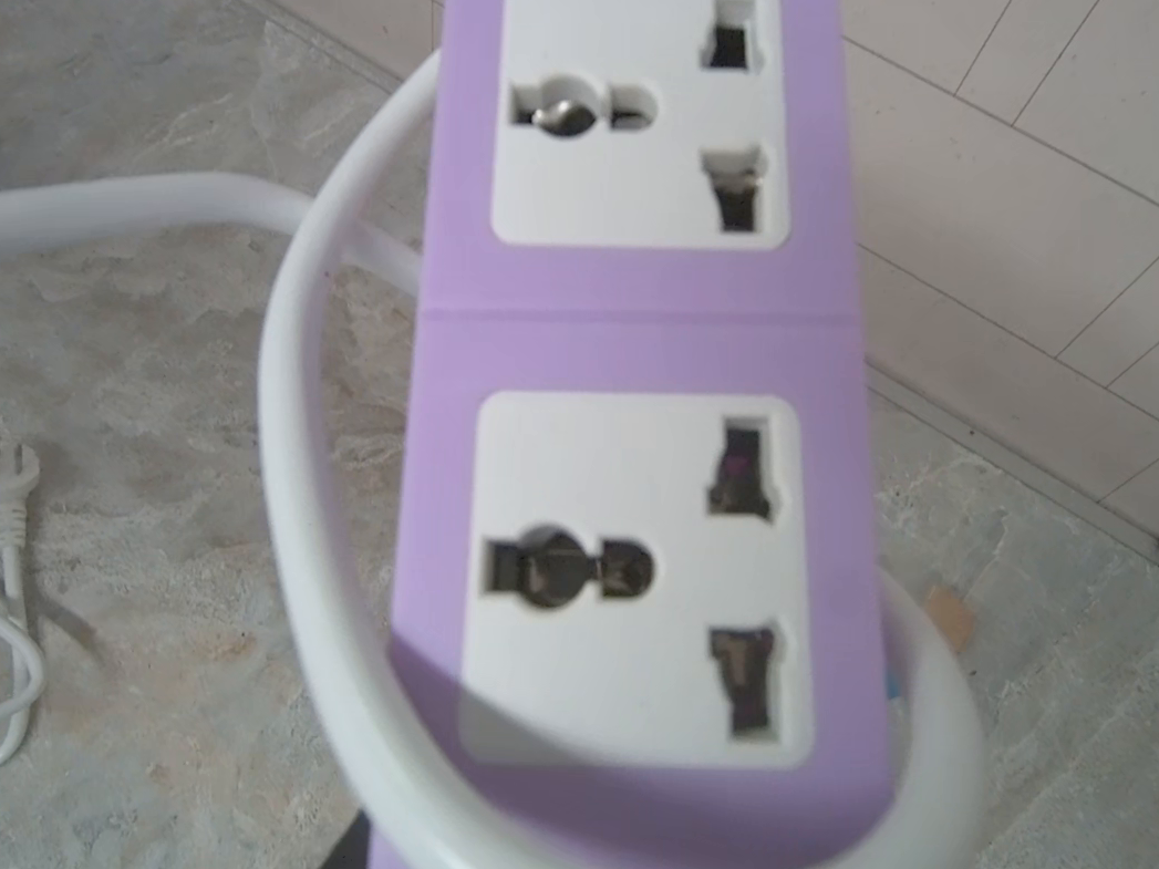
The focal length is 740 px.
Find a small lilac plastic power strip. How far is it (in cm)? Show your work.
Pixel: (535, 317)
Opposite edges: (411, 396), (862, 369)
Apparent size = sqrt((862 - 411)^2 + (396 - 369)^2) = 452 px
Real size ≈ 4.7 cm
Depth = focal length * real size / apparent size = 740 * 4.7 / 452 = 7.7 cm
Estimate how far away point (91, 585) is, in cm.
41.0
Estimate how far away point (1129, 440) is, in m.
0.525
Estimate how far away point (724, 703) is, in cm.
6.9
